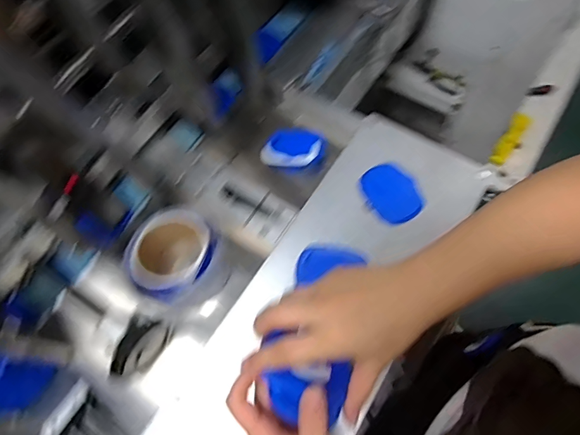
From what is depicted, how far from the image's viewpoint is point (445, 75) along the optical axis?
1.069 metres

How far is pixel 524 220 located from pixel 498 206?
0.88 inches

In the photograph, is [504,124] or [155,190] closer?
[155,190]

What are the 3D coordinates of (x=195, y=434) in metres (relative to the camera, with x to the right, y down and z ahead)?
(-0.099, 0.232, 0.465)

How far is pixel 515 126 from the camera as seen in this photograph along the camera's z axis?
1440 mm

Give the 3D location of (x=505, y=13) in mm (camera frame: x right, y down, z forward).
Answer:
(465, -440, 853)

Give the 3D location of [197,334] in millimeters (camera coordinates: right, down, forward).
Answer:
(-116, 147, 547)

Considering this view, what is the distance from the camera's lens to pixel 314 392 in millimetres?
302

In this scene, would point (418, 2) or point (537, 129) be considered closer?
point (418, 2)

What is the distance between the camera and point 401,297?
1.084 feet

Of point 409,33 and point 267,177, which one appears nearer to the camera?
point 267,177

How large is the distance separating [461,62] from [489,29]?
11.3cm

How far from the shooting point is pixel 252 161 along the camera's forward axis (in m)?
0.623

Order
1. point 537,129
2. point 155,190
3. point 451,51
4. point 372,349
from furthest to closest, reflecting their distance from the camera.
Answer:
1. point 537,129
2. point 451,51
3. point 155,190
4. point 372,349

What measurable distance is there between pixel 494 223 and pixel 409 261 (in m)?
0.074

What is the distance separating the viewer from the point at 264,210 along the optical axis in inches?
20.49

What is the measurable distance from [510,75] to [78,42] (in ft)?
3.072

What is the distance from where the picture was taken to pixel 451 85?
3.470ft

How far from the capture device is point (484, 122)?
1.122 metres

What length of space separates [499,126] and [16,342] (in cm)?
115.6

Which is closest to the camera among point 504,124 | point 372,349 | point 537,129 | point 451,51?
point 372,349

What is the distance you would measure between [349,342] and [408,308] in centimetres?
5.4

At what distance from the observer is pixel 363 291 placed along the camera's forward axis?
333 millimetres
